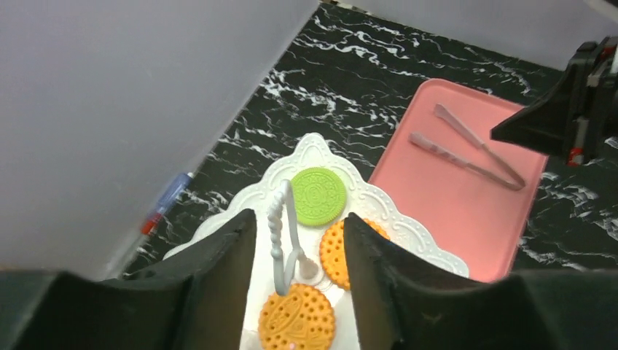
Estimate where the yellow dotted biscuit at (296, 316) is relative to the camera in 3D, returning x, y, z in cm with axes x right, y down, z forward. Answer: -0.4, 8.4, 19.1
